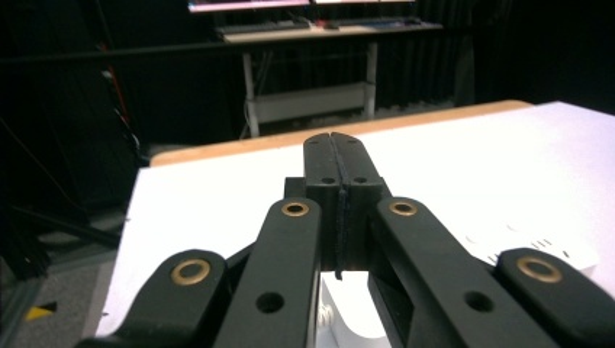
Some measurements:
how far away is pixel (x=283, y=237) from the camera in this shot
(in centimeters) 6.7
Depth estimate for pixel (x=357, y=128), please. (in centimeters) 63.6
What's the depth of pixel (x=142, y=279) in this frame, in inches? 10.7
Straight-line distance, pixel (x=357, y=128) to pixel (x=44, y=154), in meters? 1.286
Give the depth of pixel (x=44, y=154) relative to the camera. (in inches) 48.5
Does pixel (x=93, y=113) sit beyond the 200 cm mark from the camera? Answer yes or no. no
